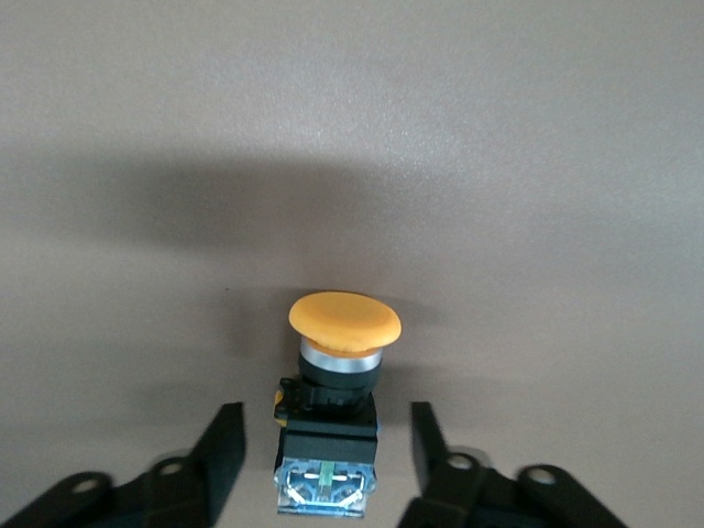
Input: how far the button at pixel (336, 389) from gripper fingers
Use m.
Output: 0.025
